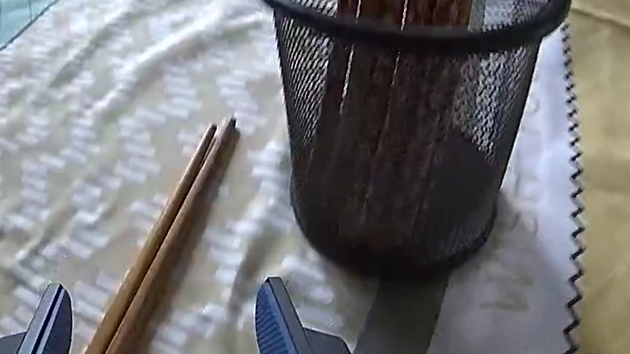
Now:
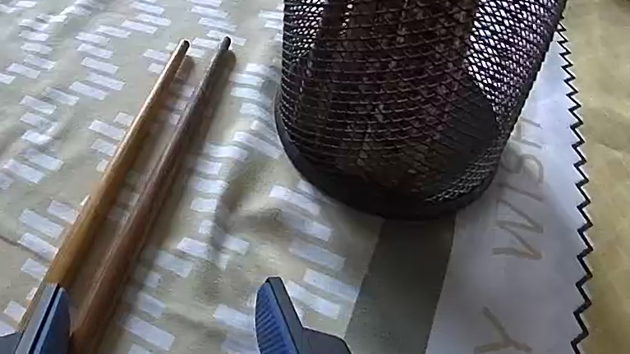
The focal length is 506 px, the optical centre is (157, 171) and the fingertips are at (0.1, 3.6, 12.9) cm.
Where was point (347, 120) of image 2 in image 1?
[345, 196]
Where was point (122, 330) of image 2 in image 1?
out of view
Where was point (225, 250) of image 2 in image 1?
[242, 313]
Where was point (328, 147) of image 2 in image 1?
[332, 219]
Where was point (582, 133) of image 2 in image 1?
[582, 181]
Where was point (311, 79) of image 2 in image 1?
[307, 165]
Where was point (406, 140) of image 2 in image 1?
[395, 211]
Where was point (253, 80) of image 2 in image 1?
[272, 158]
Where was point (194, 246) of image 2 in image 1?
[216, 310]
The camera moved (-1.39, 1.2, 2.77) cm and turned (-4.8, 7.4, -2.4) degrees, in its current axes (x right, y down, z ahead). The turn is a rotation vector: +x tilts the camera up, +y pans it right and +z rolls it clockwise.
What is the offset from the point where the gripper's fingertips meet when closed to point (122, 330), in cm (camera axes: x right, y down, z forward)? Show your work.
Same point in image 1: out of view, so can't triangulate
Depth by eye ~ 12.9 cm
Right of the camera = (x - centre x) * depth / focal length = (122 - 157) * 12.9 / 506 = -0.9 cm
Down from the camera = (y - centre y) * depth / focal length = (330 - 171) * 12.9 / 506 = 4.1 cm
From the fingertips = (right, down, depth) - fingertips = (-0.9, 4.1, 12.9) - (0.1, 3.6, 12.9) = (-1.0, 0.5, 0.0) cm
Is that point where the fingertips would close? yes
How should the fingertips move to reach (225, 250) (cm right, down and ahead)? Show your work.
Same point in image 1: (242, 313)
Lens distortion: small
Corrected for the turn = (242, 313) rotated by (4.8, -7.4, 2.4) degrees = (170, 269)
Disparity in x = 170 - 225 = -55 px
Pixels from centre = 170 - 157 = 13 px
Depth = (focal length * move right - pixels from centre * move ahead) / disparity = (506 * (-1.39) - 13 * 2.77) / (-55) = (-703.34 - 36.01) / (-55) = -739.35 / (-55) = 13.4 cm
Right of the camera = (x - centre x) * depth / focal length = (225 - 157) * 13.4 / 506 = 1.8 cm
Down from the camera = (y - centre y) * depth / focal length = (250 - 171) * 13.4 / 506 = 2.1 cm
From the fingertips = (right, down, depth) - fingertips = (1.8, 2.1, 13.4) - (0.1, 3.6, 12.9) = (1.7, -1.5, 0.5) cm
Is that point where the fingertips would close? maybe
